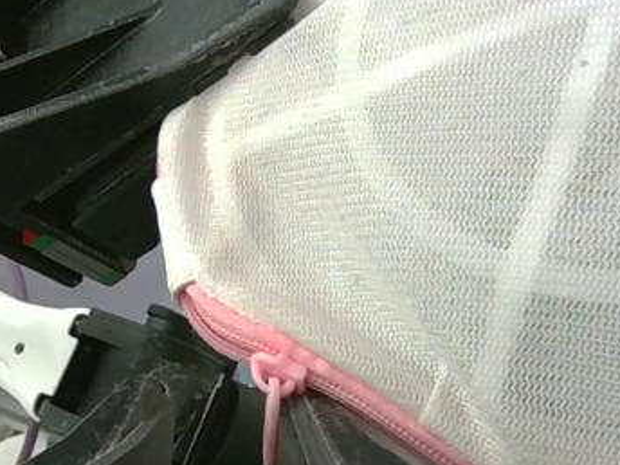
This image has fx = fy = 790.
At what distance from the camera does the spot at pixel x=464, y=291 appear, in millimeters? approximately 124 mm
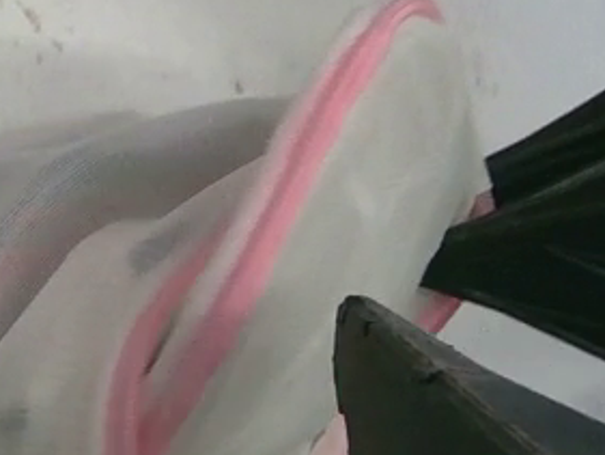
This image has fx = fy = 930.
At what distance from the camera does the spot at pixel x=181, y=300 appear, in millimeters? approximately 158 mm
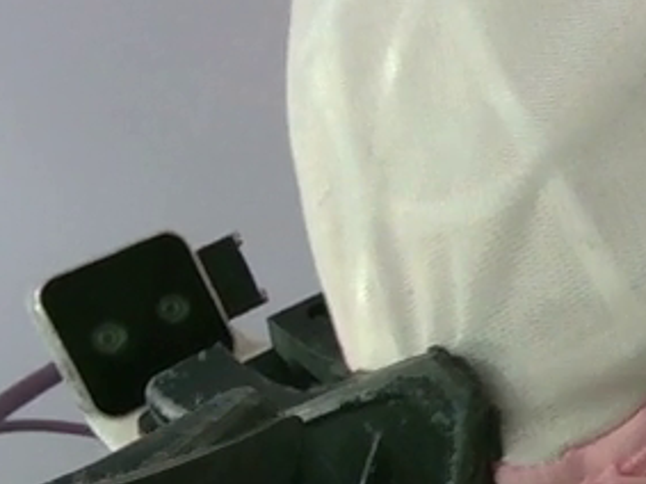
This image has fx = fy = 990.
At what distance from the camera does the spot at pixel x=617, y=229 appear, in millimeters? approximately 136 mm
